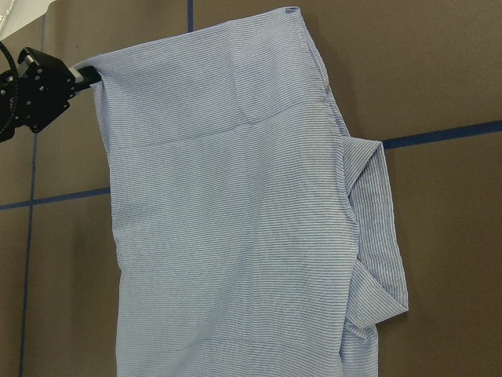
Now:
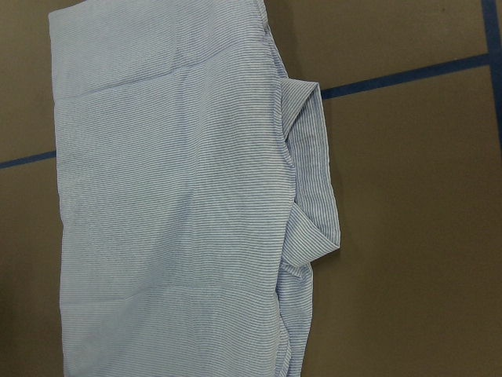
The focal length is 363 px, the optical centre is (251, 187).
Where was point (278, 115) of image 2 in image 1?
[341, 172]
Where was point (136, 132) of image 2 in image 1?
[196, 184]
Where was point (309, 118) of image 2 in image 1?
[372, 175]
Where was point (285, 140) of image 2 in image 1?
[347, 197]
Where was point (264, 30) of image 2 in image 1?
[326, 91]
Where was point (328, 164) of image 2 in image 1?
[393, 222]
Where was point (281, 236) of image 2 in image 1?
[344, 295]
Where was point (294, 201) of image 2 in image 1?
[357, 258]
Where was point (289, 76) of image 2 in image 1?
[351, 134]
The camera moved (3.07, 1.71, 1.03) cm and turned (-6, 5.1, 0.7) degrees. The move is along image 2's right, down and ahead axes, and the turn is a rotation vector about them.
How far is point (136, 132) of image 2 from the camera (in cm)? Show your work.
Same point in image 1: (196, 184)
Lens distortion: small
With the camera's turn undone = (196, 184) rotated by (6, -5.1, -0.7) degrees = (162, 146)
Shift in x = 162 - 136 = 26 px
Pixels from centre = 162 - 251 = -89 px
Depth = (focal length * move right - pixels from centre * move ahead) / shift = (363 * 3.07 - (-89) * 1.03) / 26 = (1114.41 - (-91.67)) / 26 = 1206.08 / 26 = 46.4 cm
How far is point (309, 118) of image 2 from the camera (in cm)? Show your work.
Same point in image 1: (372, 175)
Lens distortion: small
With the camera's turn undone = (372, 175) rotated by (6, -5.1, -0.7) degrees = (338, 136)
Shift in x = 338 - 309 = 29 px
Pixels from centre = 338 - 251 = 87 px
Depth = (focal length * move right - pixels from centre * move ahead) / shift = (363 * 3.07 - 87 * 1.03) / 29 = (1114.41 - 89.61) / 29 = 1024.8 / 29 = 35.3 cm
